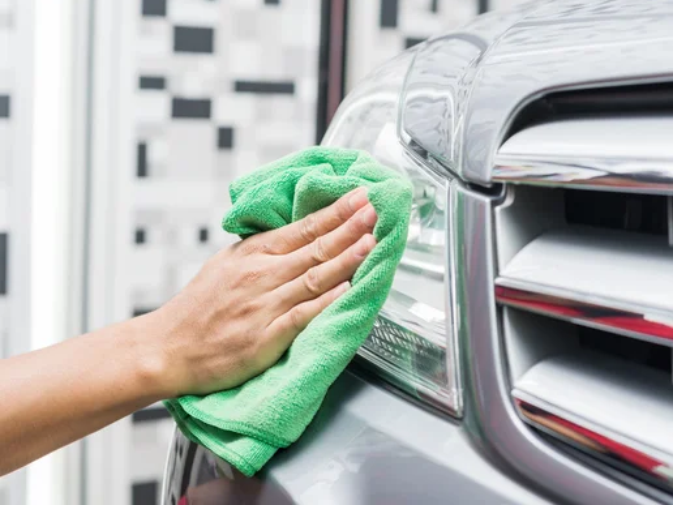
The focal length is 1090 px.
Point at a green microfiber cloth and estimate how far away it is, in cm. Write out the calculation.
Pixel: (329, 333)
Edges: (240, 469), (358, 153)
Apparent size = √((358 - 240)² + (469 - 153)²) = 337 px
Actual size ≈ 25.0 cm
Distance from the camera = focal length · actual size / apparent size = 1090 · 25.0 / 337 = 80.9 cm
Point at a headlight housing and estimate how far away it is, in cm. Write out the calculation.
Pixel: (424, 257)
Edges: (380, 69), (437, 406)
Apparent size = √((437 - 380)² + (406 - 69)²) = 342 px
Actual size ≈ 26.0 cm
Distance from the camera = focal length · actual size / apparent size = 1090 · 26.0 / 342 = 82.9 cm
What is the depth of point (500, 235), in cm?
73.6
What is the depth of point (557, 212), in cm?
75.8
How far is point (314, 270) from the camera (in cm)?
84.6
